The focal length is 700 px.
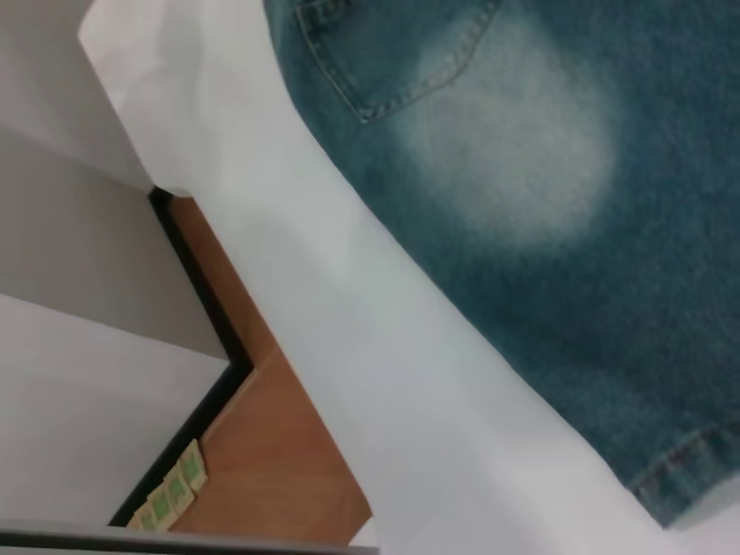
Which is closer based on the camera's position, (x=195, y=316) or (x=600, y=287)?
(x=600, y=287)

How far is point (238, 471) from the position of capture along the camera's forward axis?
1538mm

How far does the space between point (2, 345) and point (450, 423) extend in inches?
47.93

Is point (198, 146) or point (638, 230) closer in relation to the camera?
point (638, 230)

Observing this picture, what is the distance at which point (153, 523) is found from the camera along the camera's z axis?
166.5 cm

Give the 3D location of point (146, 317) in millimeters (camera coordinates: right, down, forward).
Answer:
(-495, 82, 1505)

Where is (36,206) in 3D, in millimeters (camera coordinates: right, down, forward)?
(-748, -160, 1549)

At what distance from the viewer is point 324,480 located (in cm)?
136.3

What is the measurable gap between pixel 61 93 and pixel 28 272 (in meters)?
0.54

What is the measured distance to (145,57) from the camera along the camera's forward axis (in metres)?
0.69

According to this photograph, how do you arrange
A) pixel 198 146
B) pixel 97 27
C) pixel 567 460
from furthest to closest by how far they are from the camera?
pixel 97 27
pixel 198 146
pixel 567 460

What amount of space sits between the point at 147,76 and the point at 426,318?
17.94 inches

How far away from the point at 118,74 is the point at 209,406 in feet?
3.48

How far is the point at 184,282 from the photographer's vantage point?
5.744ft

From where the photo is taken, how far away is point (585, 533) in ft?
0.85

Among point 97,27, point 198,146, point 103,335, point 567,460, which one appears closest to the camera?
point 567,460

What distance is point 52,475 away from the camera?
1.54 m

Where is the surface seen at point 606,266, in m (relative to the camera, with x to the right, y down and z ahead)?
(0.095, -0.005, 0.292)

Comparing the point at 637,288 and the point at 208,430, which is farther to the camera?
the point at 208,430

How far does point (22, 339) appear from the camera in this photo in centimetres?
130.8

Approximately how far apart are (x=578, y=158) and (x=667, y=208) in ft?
0.17

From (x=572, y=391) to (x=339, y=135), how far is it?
0.23 m

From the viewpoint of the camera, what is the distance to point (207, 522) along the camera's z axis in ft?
5.08
